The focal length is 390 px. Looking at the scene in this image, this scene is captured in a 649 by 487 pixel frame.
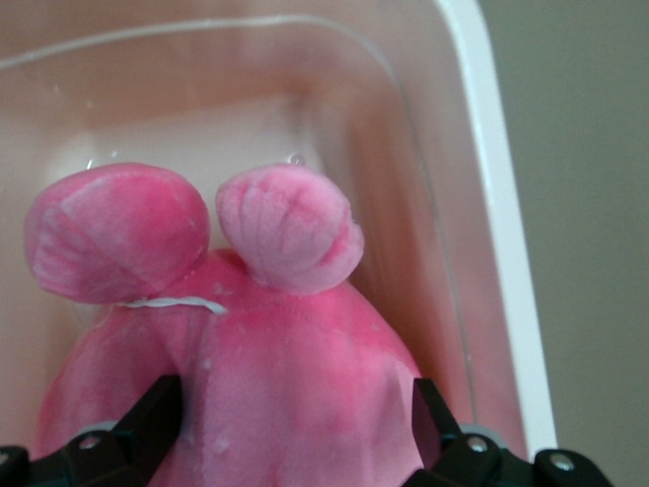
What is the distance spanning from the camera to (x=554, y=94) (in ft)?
0.909

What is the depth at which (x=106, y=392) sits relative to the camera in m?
0.150

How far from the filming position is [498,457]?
10.1 centimetres

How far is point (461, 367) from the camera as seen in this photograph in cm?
17.4

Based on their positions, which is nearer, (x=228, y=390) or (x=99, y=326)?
(x=228, y=390)

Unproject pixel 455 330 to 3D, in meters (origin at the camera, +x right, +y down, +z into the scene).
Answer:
(0.057, 0.037, 0.172)

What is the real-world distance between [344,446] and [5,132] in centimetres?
21.1

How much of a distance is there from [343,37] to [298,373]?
6.05 inches

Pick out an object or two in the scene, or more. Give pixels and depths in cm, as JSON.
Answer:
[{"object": "toy", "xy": [285, 355], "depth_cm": 15.3}, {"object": "tub wall", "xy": [487, 203], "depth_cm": 13.0}]

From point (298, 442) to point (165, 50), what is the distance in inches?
7.38

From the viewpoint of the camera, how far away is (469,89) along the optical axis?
0.127 meters

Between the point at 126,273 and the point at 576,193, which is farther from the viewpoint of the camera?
the point at 576,193

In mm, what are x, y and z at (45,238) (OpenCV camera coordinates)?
(-101, -2, 139)

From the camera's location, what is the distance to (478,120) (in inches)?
5.04

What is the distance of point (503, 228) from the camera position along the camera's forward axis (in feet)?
0.430

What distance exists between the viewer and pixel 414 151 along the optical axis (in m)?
0.176

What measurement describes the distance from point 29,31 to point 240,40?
8.7cm

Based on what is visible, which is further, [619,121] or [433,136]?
[619,121]
